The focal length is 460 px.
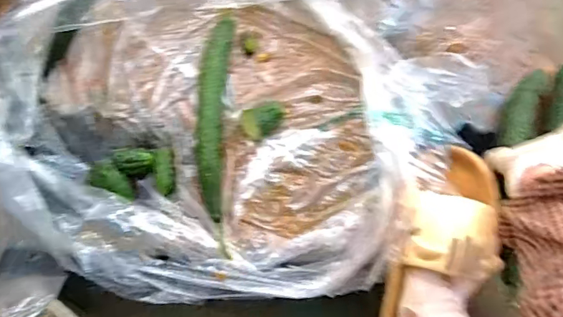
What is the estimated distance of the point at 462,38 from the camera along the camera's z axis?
65.3 cm

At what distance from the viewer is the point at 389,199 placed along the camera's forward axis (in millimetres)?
501

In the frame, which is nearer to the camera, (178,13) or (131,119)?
(131,119)

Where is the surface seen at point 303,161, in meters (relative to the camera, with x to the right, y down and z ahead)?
(0.026, 0.004, 0.561)

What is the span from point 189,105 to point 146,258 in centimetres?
19.4

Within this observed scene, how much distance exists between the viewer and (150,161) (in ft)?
1.84

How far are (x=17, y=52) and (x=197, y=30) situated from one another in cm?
22.5

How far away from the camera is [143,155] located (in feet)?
1.85

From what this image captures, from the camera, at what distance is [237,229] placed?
0.53 metres

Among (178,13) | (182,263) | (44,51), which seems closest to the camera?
(182,263)

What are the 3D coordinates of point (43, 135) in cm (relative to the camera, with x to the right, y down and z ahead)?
(-29.5, -2.8, 55.8)

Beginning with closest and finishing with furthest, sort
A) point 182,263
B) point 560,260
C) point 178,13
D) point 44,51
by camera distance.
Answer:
1. point 560,260
2. point 182,263
3. point 44,51
4. point 178,13

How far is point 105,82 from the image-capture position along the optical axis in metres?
0.57

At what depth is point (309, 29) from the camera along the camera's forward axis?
2.091ft

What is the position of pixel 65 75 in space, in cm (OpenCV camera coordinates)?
(-27.7, -10.7, 58.0)

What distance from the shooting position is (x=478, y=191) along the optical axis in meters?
0.50

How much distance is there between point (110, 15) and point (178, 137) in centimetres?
19.0

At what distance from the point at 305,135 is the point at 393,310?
0.23 metres

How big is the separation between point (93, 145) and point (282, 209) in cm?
25.6

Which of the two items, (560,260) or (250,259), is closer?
(560,260)

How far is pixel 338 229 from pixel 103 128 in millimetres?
320

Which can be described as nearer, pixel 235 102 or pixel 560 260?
pixel 560 260

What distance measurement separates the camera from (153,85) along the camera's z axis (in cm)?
58.1
